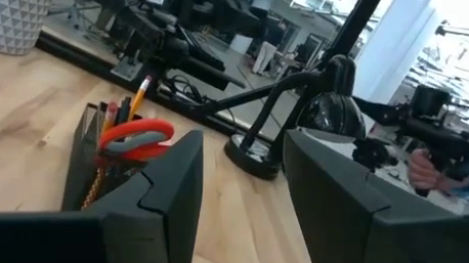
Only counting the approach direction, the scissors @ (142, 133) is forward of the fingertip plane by 162 millimeters.
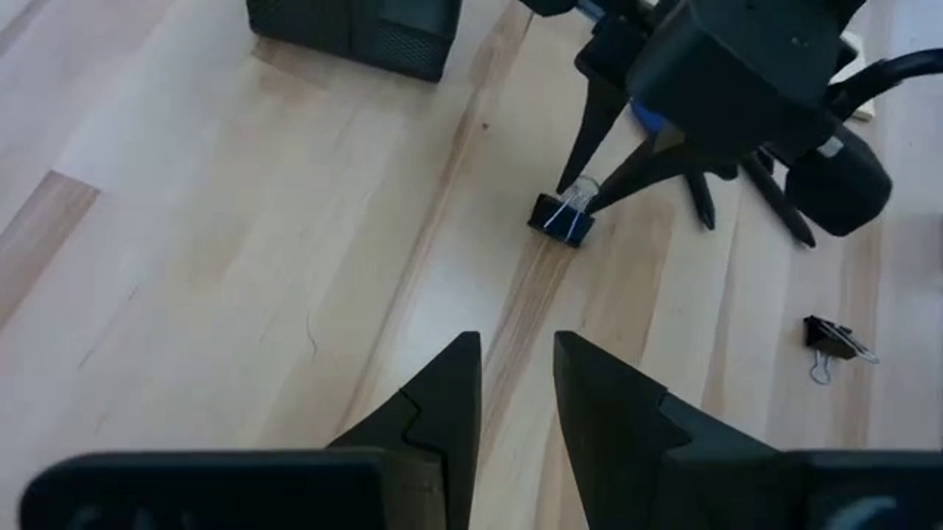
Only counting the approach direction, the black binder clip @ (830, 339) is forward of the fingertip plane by 179 millimeters.
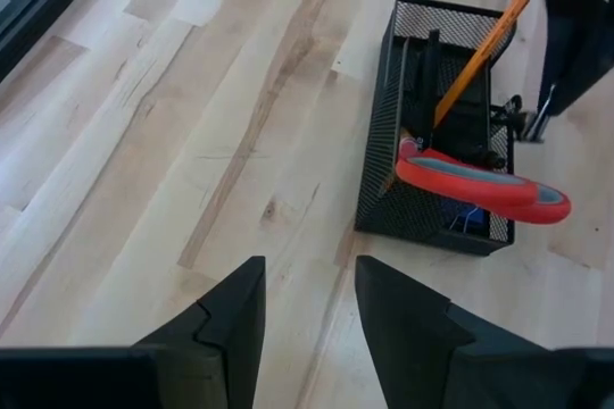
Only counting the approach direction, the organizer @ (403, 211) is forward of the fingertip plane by 142 millimeters.
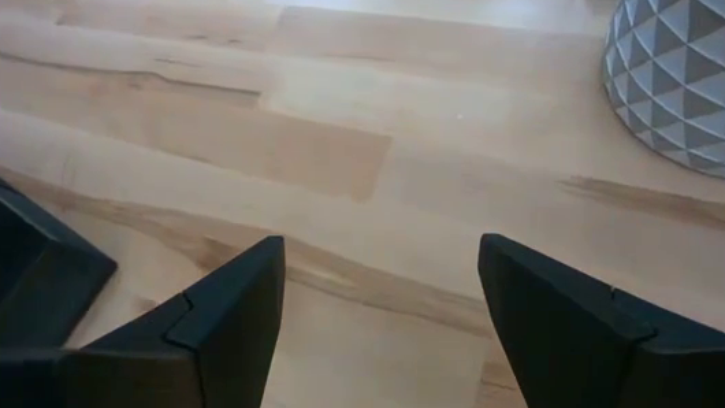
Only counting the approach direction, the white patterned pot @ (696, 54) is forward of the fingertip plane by 74 millimeters.
